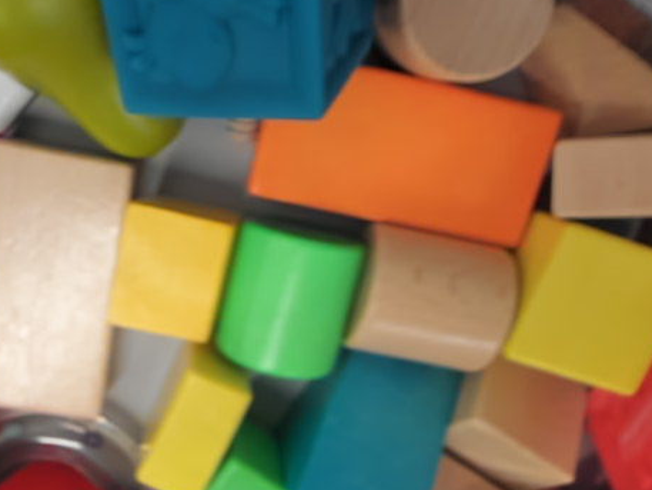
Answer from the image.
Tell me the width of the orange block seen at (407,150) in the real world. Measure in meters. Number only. 0.044
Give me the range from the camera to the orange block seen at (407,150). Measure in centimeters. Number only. 22.8
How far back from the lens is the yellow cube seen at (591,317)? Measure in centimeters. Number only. 22.4
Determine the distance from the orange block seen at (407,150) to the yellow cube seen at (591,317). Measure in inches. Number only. 3.0
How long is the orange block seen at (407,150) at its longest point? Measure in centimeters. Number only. 8.9
